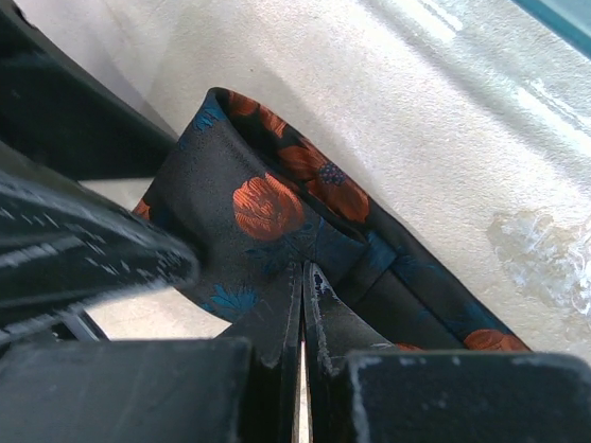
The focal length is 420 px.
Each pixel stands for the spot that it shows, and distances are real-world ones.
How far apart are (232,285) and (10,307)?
6.5cm

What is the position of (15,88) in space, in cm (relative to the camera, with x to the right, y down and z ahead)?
(-10.0, -4.8, 15.0)

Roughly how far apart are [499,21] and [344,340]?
11.9cm

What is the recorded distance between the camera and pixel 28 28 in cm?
14.7

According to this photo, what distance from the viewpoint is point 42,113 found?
157mm

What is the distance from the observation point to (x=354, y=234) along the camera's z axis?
5.79 inches

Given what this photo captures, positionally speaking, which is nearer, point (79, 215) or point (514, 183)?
point (79, 215)

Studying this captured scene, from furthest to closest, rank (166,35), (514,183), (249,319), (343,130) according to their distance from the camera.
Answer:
(166,35) → (343,130) → (514,183) → (249,319)

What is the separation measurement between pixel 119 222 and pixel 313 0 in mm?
109

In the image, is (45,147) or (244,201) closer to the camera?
(244,201)

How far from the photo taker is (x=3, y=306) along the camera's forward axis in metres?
0.117

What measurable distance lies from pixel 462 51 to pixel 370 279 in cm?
8.5

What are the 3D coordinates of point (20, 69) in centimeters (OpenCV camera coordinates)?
(-9.6, -5.3, 14.7)

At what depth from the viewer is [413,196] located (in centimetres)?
15.5

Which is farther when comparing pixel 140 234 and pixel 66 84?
pixel 66 84

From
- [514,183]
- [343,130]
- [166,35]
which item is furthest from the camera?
[166,35]

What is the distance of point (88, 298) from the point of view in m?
0.126

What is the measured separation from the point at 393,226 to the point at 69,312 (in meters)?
0.111

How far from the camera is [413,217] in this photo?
0.156m

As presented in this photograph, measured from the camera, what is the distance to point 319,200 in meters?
0.158

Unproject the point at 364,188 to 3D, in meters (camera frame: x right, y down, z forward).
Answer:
(0.027, -0.013, 0.162)

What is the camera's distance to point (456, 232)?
0.151m

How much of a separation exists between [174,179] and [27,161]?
0.043 m
